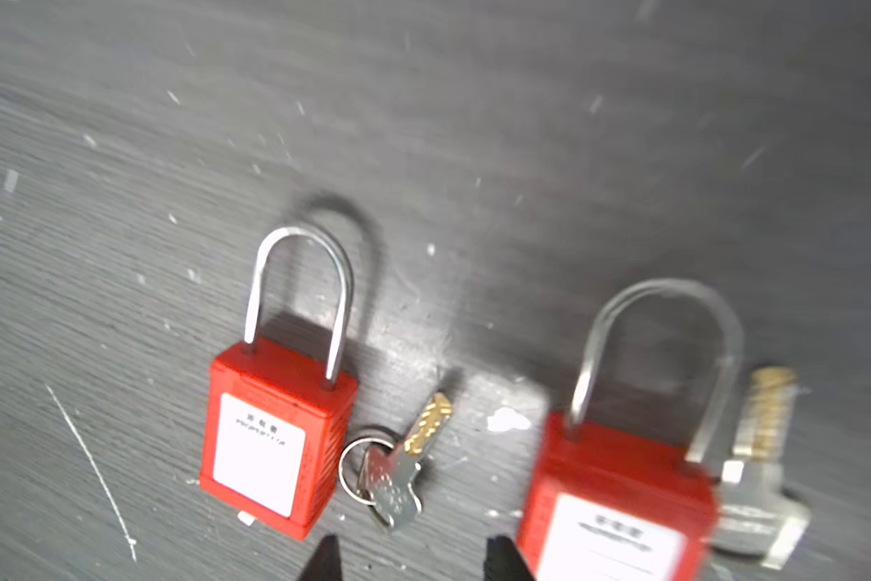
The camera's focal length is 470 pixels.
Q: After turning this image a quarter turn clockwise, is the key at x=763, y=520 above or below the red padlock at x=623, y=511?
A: Below
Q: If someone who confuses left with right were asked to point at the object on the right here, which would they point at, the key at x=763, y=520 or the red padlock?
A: The red padlock
